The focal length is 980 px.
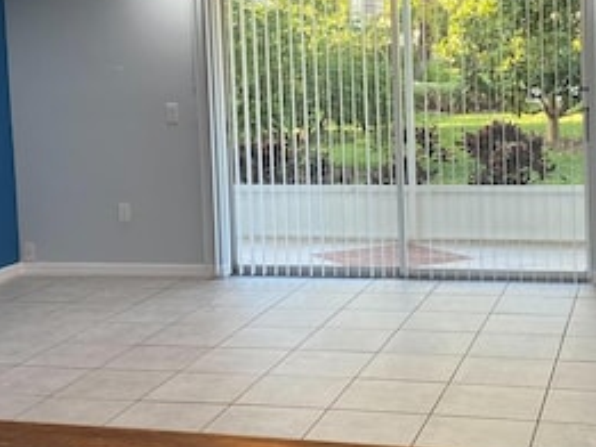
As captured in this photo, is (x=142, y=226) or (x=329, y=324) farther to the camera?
(x=142, y=226)

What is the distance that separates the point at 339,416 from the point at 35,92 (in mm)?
3768

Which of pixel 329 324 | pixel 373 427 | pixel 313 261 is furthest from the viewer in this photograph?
pixel 313 261

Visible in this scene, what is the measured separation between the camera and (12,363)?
495 centimetres

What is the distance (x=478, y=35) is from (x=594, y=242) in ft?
4.71

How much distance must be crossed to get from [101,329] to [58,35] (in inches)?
89.1

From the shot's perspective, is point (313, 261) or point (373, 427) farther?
point (313, 261)

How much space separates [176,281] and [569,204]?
259 centimetres

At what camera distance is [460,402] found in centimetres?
413

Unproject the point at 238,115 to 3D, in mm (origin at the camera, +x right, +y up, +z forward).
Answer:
(-390, 722, 6496)

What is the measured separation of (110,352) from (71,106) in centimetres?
228

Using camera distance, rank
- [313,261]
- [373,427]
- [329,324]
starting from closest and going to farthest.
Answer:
[373,427] < [329,324] < [313,261]

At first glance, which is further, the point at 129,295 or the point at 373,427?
the point at 129,295

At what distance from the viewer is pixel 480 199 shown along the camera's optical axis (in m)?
6.07

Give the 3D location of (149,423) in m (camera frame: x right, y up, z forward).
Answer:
(-0.58, -0.78, 4.05)

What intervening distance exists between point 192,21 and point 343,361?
107 inches

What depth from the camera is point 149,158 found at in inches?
263

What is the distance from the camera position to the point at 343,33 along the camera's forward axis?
6.13m

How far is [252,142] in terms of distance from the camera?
649 centimetres

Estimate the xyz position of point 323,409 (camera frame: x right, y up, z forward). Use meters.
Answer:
(0.11, -0.75, 4.15)

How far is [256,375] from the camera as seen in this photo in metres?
4.63

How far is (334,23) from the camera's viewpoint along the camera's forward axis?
20.1 feet

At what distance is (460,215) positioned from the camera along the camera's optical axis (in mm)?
6139
